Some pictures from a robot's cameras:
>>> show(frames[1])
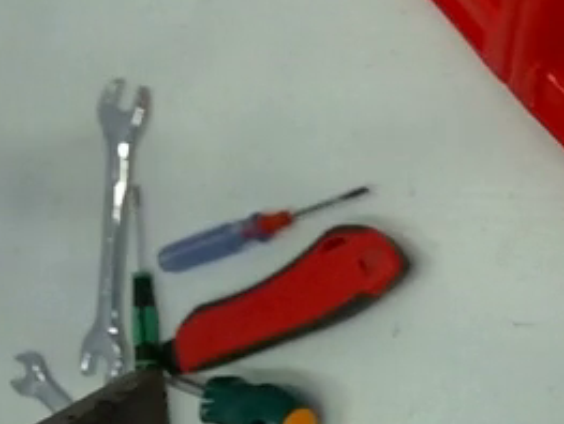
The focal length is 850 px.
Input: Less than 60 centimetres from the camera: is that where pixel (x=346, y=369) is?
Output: yes
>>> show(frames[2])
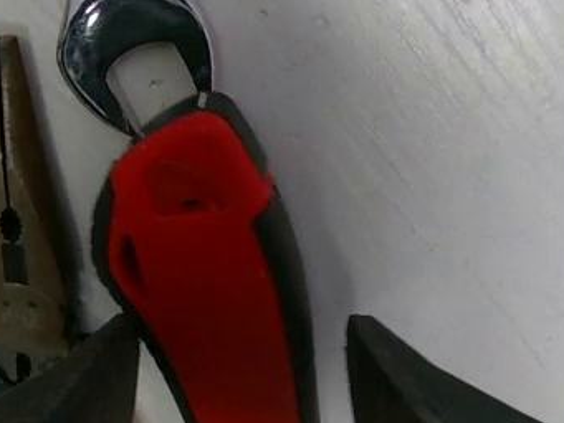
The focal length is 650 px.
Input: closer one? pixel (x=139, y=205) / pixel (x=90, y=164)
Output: pixel (x=139, y=205)
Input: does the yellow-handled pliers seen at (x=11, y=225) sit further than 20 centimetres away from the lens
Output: no
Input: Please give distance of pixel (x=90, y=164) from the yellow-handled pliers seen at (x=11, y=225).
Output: approximately 2.0 centimetres
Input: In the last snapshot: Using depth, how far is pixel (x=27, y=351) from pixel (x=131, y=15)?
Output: approximately 7.8 centimetres
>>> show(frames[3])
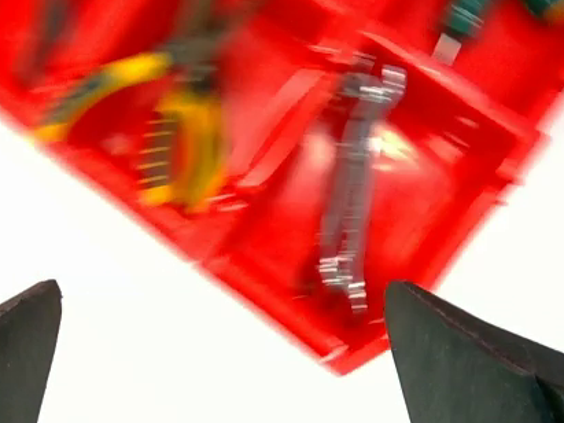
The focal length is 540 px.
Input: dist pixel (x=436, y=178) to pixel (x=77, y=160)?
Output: approximately 23.7 centimetres
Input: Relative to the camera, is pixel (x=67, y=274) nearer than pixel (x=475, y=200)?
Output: no
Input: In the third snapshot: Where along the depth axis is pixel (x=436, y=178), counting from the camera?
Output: approximately 37.0 centimetres
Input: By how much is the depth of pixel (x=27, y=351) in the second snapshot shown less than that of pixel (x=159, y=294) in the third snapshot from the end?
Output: 32.8 centimetres
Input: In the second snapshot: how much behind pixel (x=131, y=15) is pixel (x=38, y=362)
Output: approximately 2.9 centimetres
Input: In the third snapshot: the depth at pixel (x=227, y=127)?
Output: approximately 37.3 centimetres
